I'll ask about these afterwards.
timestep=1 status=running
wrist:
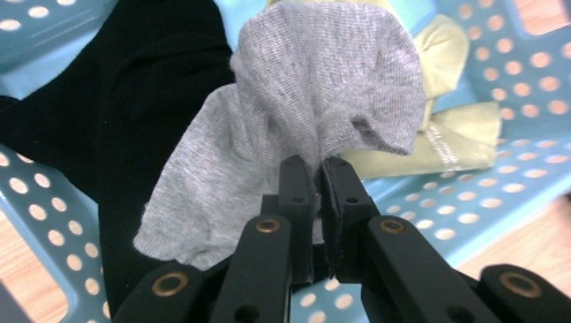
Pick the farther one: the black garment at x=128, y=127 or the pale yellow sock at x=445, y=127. Of the black garment at x=128, y=127 and the pale yellow sock at x=445, y=127, the more remote from the camera is the pale yellow sock.
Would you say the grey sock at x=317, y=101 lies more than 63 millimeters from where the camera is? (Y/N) Y.
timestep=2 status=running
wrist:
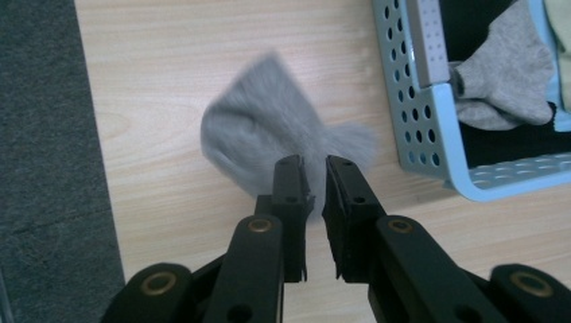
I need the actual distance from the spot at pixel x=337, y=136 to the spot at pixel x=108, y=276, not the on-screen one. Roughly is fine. Taking depth into account, the spot at pixel x=337, y=136 and the spot at pixel x=108, y=276 are 917 millimeters apart.
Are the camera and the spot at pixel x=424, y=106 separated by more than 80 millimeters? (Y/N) Y.
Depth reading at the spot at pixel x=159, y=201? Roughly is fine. The spot at pixel x=159, y=201 appears at a camera distance of 214 millimeters.
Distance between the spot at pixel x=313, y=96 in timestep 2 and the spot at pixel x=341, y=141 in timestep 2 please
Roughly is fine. A string stretched from the spot at pixel x=313, y=96 in timestep 2 to the spot at pixel x=341, y=141 in timestep 2 would measure 41 millimeters.
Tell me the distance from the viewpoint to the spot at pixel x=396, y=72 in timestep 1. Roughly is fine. Looking through the camera, the spot at pixel x=396, y=72 in timestep 1 is about 119 millimeters away.
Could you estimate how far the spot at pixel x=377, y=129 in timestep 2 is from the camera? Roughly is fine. The camera is separated from the spot at pixel x=377, y=129 in timestep 2 by 233 millimeters.
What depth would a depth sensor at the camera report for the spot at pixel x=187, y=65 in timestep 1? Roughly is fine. The range from the camera to the spot at pixel x=187, y=65 in timestep 1 is 163 millimeters.
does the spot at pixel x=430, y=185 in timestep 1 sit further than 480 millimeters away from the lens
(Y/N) N.
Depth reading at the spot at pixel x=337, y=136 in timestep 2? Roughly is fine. The spot at pixel x=337, y=136 in timestep 2 has a depth from the camera of 223 millimeters.
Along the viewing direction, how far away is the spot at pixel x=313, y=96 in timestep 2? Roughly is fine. Looking through the camera, the spot at pixel x=313, y=96 in timestep 2 is about 224 millimeters away.
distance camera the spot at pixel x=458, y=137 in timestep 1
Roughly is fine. As far as I can tell, the spot at pixel x=458, y=137 in timestep 1 is 180 millimeters from the camera.
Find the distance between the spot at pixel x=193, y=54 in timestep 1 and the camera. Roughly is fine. From the lens, the spot at pixel x=193, y=54 in timestep 1 is about 163 millimeters away.
